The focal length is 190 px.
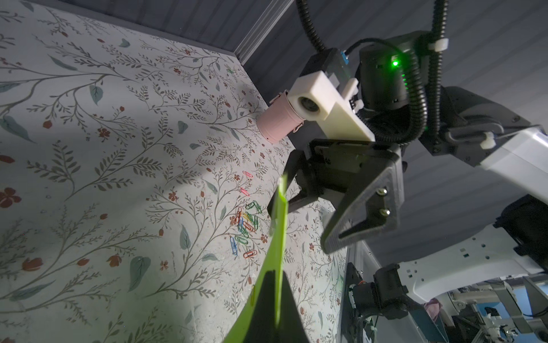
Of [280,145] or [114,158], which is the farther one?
[280,145]

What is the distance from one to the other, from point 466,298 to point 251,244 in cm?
136.9

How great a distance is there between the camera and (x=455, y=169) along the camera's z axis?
580 millimetres

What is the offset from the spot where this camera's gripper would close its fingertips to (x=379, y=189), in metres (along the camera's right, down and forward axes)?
(0.084, -0.037, 0.059)

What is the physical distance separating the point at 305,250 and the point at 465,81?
1.946ft

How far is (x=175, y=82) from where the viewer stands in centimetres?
39.2

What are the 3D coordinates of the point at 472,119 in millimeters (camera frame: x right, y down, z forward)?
(208, -50, 201)

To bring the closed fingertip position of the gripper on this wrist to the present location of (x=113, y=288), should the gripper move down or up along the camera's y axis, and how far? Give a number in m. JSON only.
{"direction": "down", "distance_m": 0.060}

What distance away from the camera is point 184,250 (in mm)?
258

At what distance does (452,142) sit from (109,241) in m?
0.38

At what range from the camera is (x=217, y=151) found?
1.282 feet

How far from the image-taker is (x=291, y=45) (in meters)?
0.66

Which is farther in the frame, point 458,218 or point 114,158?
point 458,218

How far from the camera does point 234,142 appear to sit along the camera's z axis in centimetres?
44.5

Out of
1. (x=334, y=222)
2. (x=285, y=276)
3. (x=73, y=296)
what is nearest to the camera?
(x=285, y=276)

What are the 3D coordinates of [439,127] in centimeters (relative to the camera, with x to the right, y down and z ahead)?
(18.2, -4.5, 21.1)

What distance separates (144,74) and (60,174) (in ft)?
0.71

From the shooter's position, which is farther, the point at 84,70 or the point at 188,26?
the point at 188,26

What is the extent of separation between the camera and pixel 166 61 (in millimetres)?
402

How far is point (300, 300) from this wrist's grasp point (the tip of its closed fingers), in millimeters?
334

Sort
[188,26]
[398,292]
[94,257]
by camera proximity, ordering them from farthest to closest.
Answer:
[188,26] > [398,292] > [94,257]

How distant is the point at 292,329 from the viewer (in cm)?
6.1

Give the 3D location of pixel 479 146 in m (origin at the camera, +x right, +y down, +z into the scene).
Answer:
(0.217, -0.024, 0.201)

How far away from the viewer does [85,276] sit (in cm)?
18.3

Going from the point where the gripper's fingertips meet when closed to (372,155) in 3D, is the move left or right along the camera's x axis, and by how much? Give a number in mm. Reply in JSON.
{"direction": "right", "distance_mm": 85}

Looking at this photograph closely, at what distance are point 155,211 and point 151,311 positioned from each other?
0.349 ft

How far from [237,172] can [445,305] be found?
4.642 feet
